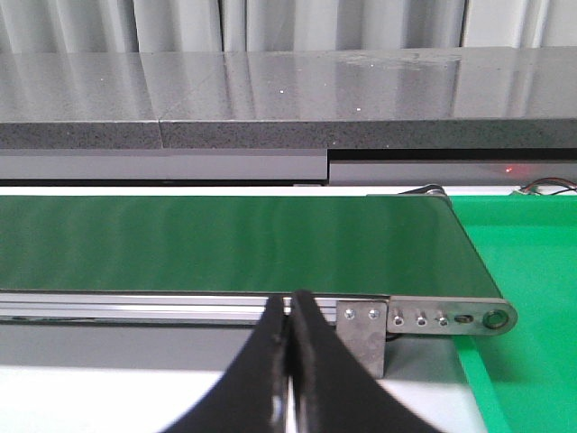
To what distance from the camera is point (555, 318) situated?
36.5 centimetres

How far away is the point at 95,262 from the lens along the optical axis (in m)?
0.338

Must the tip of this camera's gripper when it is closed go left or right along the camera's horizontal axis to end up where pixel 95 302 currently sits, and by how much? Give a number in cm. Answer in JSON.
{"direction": "left", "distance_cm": 13.5}

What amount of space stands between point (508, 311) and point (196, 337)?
23.3 centimetres

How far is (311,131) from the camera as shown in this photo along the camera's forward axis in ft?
1.870

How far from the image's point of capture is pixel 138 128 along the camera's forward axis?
582mm

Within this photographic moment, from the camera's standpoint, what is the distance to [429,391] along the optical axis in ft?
1.021

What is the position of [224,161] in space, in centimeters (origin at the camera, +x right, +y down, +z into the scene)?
(-8.4, -6.1, 60.6)

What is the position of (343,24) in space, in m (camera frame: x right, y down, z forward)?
(0.144, -0.445, 1.098)

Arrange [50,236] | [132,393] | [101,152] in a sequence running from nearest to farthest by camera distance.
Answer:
[132,393] < [50,236] < [101,152]

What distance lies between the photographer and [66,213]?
41.1 cm

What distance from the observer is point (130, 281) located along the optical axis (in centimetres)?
31.5

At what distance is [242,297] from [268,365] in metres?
0.226

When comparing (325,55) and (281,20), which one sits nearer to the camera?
(325,55)

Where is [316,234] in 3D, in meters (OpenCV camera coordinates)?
(0.026, 0.024, 0.365)

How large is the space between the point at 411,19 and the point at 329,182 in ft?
2.179

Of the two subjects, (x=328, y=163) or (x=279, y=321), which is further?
(x=328, y=163)

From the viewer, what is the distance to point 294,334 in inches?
3.58

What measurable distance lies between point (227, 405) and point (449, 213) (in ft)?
1.174

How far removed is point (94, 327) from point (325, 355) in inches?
13.75

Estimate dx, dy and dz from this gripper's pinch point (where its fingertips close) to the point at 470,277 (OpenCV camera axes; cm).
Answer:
(12.4, 1.7, 19.2)

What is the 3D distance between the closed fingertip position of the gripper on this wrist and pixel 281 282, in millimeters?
195

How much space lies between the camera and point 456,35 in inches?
43.10

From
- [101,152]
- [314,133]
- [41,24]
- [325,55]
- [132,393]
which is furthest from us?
[41,24]

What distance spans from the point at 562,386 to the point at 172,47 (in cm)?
112.6

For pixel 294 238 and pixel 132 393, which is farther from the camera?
pixel 294 238

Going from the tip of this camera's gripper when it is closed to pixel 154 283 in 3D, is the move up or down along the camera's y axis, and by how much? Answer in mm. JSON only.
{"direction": "down", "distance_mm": 22}
